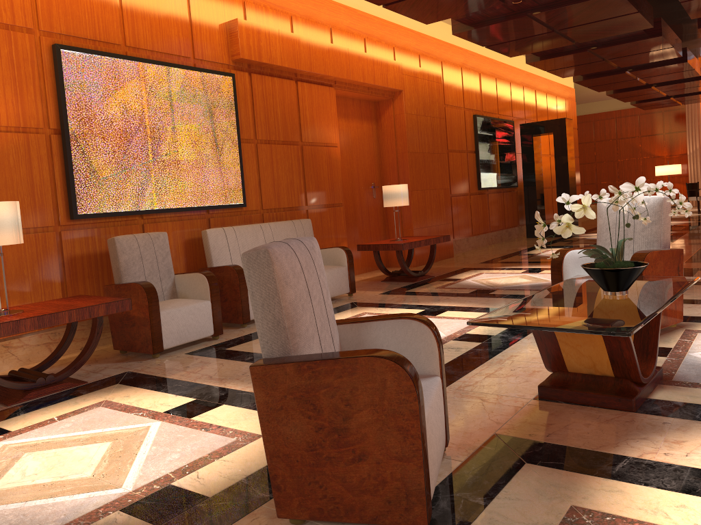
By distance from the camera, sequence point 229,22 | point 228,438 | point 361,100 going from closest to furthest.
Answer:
1. point 228,438
2. point 229,22
3. point 361,100

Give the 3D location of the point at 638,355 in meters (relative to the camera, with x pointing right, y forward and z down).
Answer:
(1.55, 3.26, 0.63)

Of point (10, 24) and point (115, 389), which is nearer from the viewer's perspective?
point (115, 389)

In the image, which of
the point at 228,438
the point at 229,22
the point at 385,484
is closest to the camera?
the point at 385,484

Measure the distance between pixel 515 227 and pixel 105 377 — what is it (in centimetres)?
1071

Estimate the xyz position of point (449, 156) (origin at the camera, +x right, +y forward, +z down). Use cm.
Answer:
(176, 1082, -145)

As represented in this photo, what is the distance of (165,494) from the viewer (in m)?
2.39

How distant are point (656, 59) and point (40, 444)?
11706 millimetres

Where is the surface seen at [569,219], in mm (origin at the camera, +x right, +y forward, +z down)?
(1169, 3232, -99)

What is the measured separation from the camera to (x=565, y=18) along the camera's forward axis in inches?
314

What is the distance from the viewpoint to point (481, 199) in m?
11.9

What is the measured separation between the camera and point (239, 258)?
6168 millimetres

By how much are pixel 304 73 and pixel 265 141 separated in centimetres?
114

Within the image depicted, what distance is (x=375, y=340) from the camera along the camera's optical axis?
100 inches

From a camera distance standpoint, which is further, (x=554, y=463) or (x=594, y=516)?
(x=554, y=463)

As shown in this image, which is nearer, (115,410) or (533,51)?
(115,410)

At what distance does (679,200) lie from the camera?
316 centimetres

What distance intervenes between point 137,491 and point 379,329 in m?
1.17

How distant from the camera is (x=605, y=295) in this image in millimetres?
3227

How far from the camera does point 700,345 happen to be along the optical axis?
12.8 ft

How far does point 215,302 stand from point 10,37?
2.64m

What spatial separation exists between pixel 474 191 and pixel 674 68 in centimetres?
497

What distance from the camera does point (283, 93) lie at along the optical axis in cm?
730
